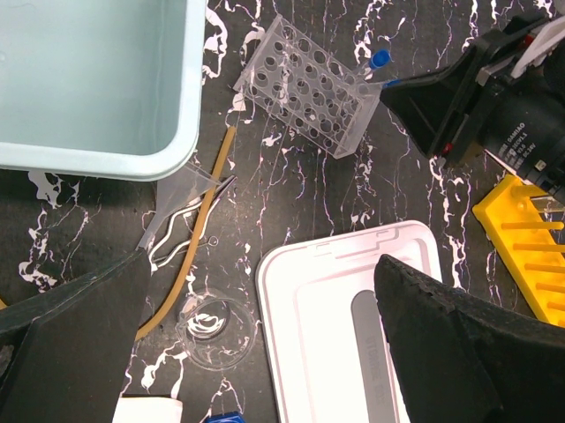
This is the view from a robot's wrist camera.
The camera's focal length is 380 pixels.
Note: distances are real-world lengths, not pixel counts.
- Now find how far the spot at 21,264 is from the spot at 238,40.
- 286mm
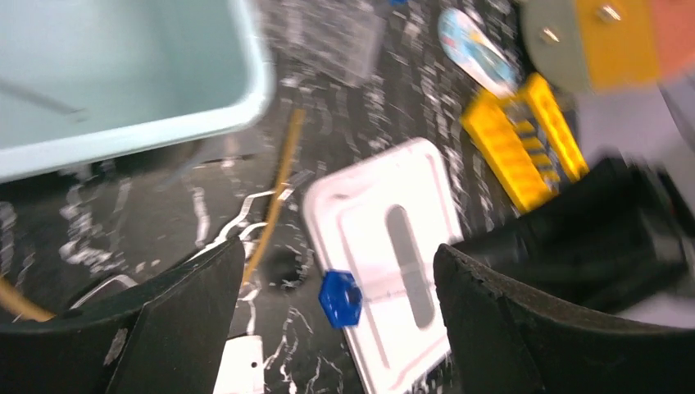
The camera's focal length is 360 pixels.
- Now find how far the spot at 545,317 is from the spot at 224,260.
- 98mm
